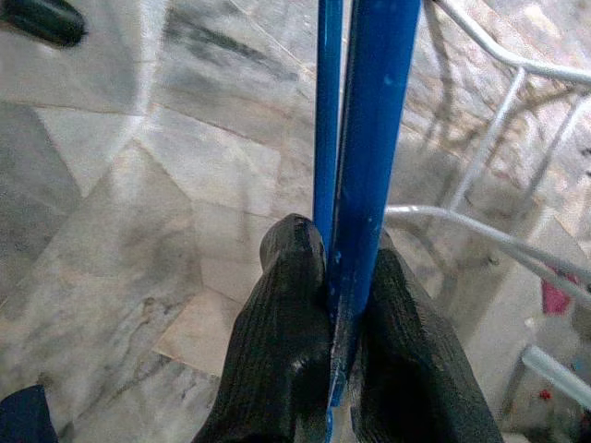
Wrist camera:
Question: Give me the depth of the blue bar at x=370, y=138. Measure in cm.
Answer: That's 5.6 centimetres.

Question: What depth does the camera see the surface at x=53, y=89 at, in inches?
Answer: Roughly 24.3 inches.

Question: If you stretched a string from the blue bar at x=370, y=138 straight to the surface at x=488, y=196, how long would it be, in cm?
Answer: About 109.6 centimetres.

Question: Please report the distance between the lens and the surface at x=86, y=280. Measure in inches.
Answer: It's about 30.0 inches away.

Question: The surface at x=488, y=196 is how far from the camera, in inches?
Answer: Roughly 40.1 inches.

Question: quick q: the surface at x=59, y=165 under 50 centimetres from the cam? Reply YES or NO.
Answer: NO

